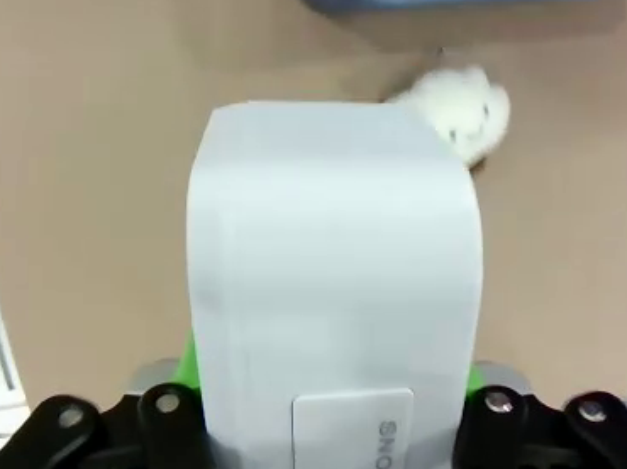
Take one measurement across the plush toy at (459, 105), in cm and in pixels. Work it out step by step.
Actual span ≈ 6.8 cm
Edges: (424, 75), (500, 139)
Apparent span = √((500 − 424)² + (139 − 75)²) = 99 px
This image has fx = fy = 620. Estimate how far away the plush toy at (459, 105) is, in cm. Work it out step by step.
Depth = focal length × actual span / apparent span = 620 × 6.8 / 99 = 42.6 cm
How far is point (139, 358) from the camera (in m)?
0.408
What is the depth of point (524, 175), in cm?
43.2
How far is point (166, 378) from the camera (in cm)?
11.5
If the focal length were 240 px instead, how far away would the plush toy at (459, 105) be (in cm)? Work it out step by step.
Depth = focal length × actual span / apparent span = 240 × 6.8 / 99 = 16.5 cm
